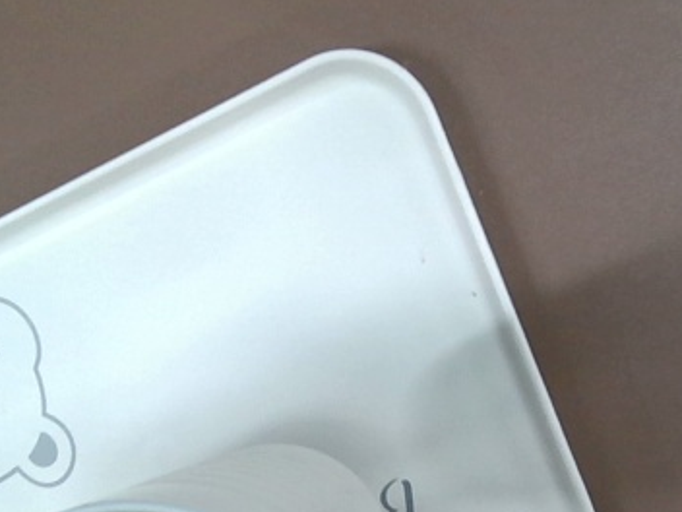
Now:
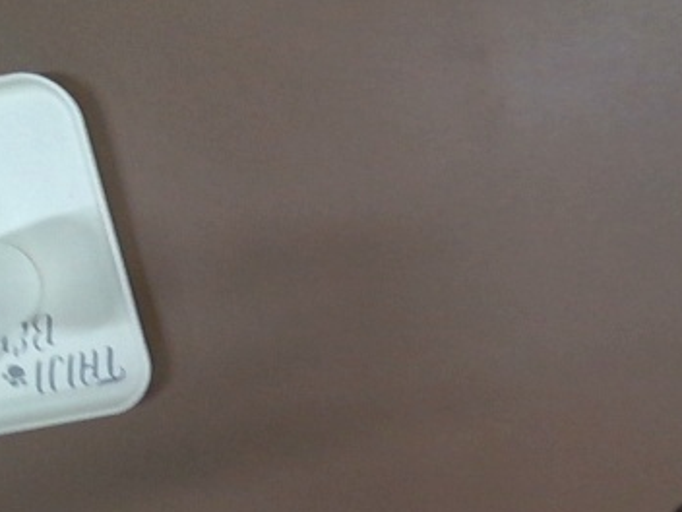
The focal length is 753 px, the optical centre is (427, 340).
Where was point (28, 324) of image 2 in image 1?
[374, 502]
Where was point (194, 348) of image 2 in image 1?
[681, 504]
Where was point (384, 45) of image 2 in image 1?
out of view
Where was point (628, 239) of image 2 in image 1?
out of view
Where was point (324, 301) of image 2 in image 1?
out of view
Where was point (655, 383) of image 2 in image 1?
out of view
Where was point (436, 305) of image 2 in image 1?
out of view
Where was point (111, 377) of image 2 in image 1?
out of view
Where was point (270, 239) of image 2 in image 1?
out of view
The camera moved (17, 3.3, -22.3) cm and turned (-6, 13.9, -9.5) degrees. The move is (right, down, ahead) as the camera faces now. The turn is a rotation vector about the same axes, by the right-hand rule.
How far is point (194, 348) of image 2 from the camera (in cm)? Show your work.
Match in image 1: (681, 504)
Lens distortion: small
Corrected for the turn = (681, 504) rotated by (6, -13.9, 9.5) degrees = (465, 440)
Disparity in x = 465 - 194 = 271 px
Pixels from centre = 465 - 427 = 38 px
Depth = (focal length × move right - pixels from centre × move ahead) / disparity = (753 × 17 - 38 × (-22.3)) / 271 = (12801 - (-847.4)) / 271 = 13648.4 / 271 = 50.4 cm
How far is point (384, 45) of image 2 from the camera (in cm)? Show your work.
Match in image 1: out of view, so can't triangulate
Estimated depth ≈ 45.6 cm
